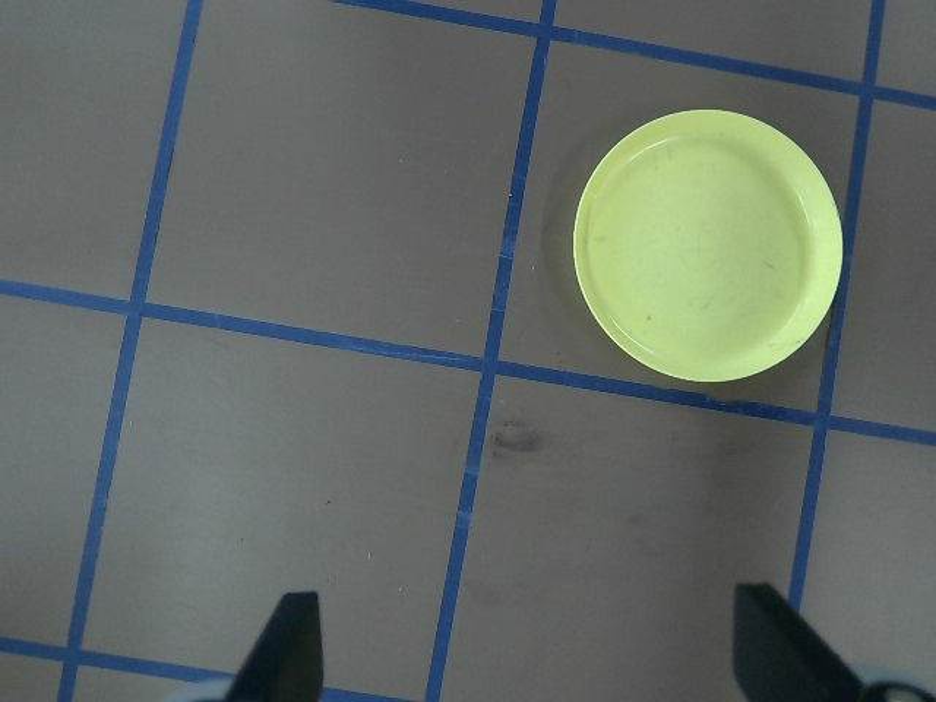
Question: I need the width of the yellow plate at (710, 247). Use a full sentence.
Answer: The yellow plate at (710, 247) is roughly 0.184 m across.

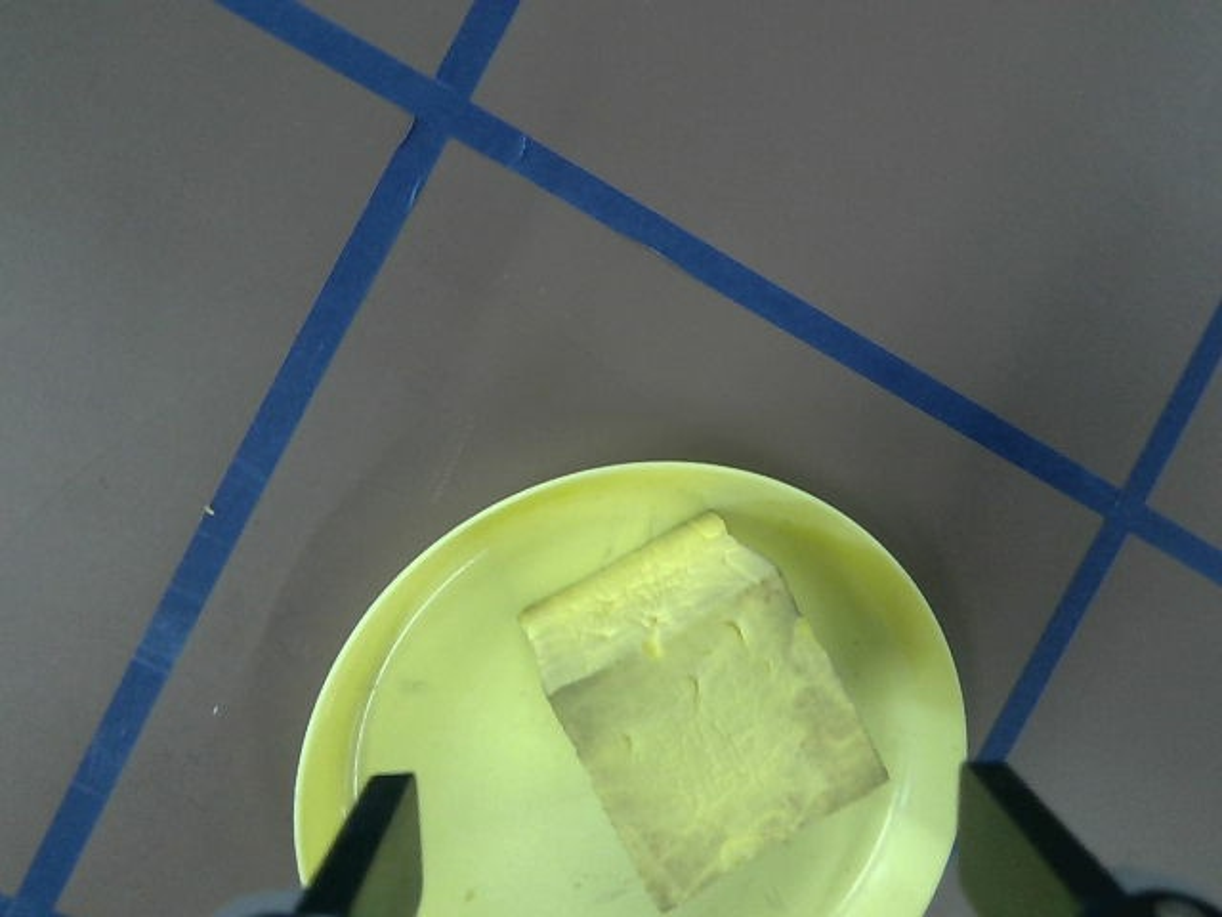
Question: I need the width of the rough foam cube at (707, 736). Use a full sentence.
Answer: The rough foam cube at (707, 736) is roughly 0.058 m across.

